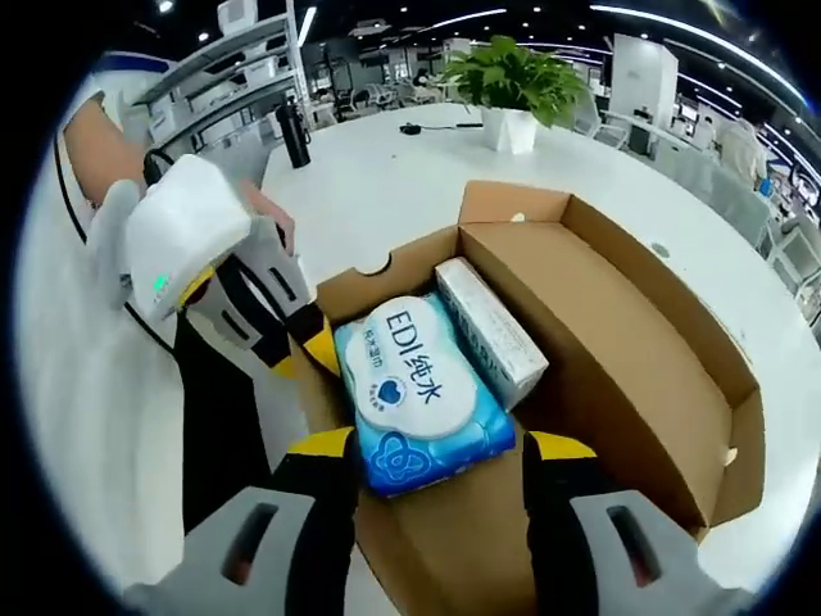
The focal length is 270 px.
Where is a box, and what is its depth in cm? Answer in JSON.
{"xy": [508, 359], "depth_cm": 16.4}
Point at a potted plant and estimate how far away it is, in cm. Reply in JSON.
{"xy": [520, 102], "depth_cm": 44.9}
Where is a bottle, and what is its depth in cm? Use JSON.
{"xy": [289, 118], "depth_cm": 55.5}
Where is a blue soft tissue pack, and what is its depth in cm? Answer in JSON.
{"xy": [429, 417], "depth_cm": 14.9}
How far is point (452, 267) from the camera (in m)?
0.217
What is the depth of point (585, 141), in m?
0.725
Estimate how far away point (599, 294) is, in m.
0.184
